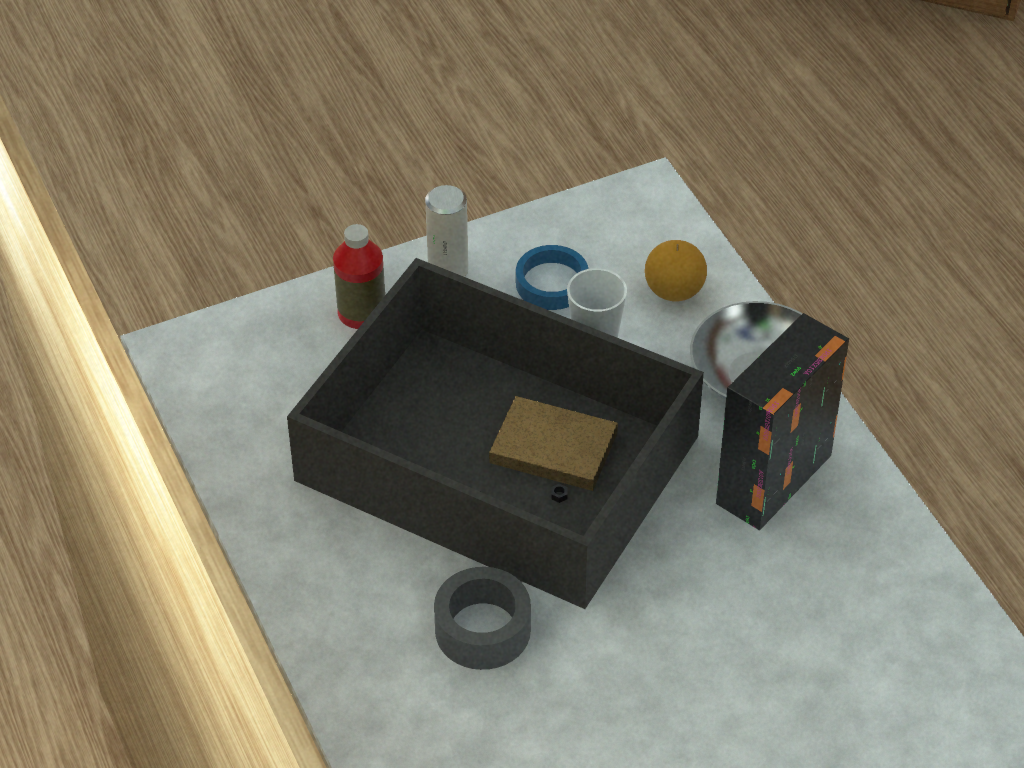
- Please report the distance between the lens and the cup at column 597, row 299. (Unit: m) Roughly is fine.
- About 3.0 m
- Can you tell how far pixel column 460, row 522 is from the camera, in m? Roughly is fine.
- About 2.7 m
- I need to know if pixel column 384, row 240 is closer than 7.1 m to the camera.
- Yep
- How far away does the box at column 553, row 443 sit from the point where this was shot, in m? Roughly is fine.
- About 2.9 m
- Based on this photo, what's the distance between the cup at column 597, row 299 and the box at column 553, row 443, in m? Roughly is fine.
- About 0.2 m
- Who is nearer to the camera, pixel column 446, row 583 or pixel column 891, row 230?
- Pixel column 446, row 583
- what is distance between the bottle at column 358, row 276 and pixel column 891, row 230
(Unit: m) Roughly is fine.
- About 1.5 m
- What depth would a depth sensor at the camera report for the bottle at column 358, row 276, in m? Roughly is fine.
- About 3.0 m
